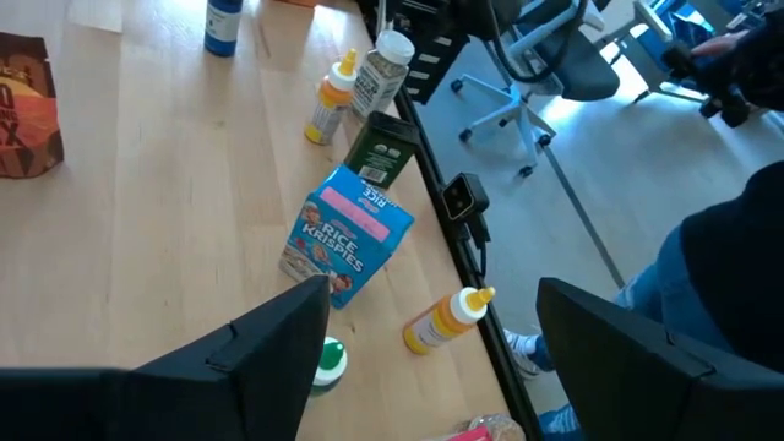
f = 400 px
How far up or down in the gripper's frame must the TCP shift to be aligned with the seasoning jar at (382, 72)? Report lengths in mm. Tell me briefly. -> Go 64 mm up.
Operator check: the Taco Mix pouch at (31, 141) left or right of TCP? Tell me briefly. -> Left, I think.
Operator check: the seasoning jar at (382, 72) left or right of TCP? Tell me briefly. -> Left, I think.
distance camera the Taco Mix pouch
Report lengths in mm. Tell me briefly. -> Roughly 288 mm from the viewpoint.
